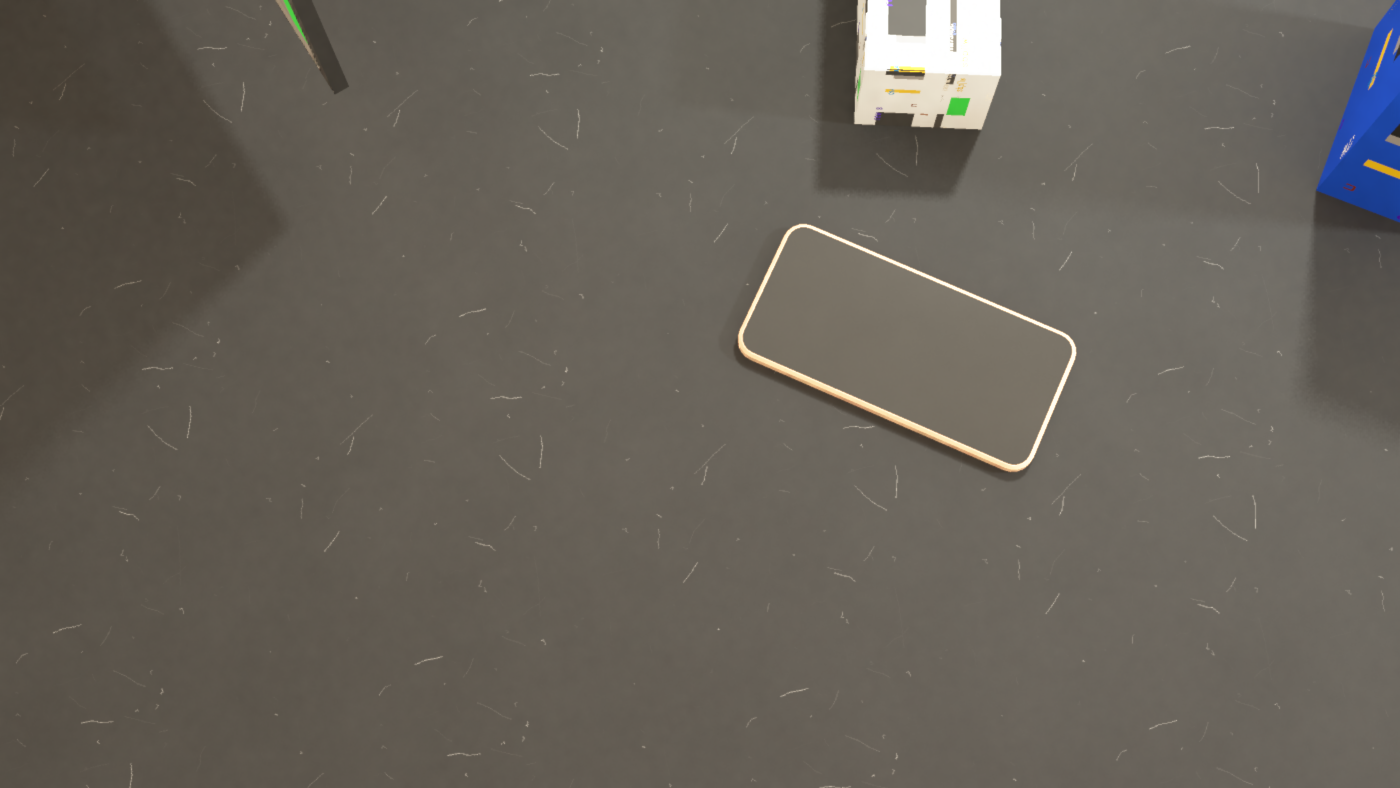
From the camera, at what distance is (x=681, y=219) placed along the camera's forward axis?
97.1cm

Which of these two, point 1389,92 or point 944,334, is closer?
point 1389,92

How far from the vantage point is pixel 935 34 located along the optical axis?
3.033 ft

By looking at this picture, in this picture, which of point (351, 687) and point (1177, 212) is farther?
point (1177, 212)

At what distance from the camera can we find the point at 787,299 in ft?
3.119

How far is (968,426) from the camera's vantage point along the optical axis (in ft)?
3.060

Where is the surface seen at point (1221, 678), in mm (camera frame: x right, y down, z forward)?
(252, 138, 908)

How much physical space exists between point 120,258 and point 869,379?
39.0 cm

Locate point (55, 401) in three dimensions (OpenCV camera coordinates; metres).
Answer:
(-0.325, 0.004, 0.946)

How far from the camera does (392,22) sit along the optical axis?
100.1cm

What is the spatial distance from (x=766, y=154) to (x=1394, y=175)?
0.314 metres

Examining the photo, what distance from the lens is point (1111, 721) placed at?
35.53 inches

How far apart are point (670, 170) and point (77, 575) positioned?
0.361 metres

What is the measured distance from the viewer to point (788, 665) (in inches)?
35.82

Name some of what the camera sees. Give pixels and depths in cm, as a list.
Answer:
- phone (907, 347): 94.4 cm

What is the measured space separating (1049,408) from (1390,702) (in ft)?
0.705

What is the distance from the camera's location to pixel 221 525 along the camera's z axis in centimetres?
92.9
